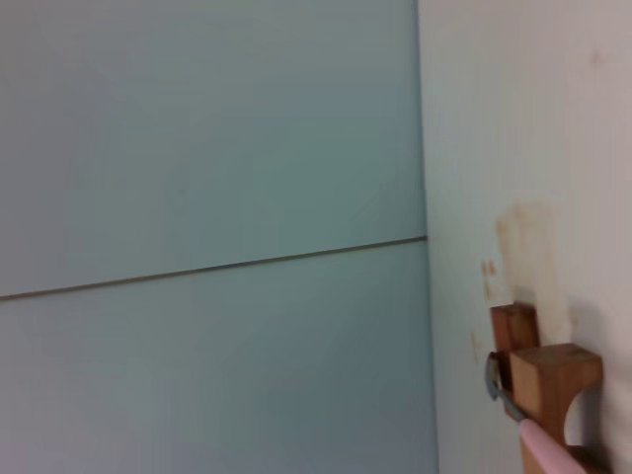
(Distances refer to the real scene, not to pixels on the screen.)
[request] Distance of point (112, 233) relative to point (563, 156)?
[reply] 0.392 m
[request] Is point (362, 90) or is point (563, 156) the farther one from the camera?
[reply] point (362, 90)
[request] How far does point (362, 335) sit from point (440, 55)?
[reply] 0.269 m
[request] Say which is nearer to the lens: point (440, 55) or point (112, 233).
[reply] point (440, 55)
[request] distance from camera to point (353, 269)?
[reply] 0.562 m
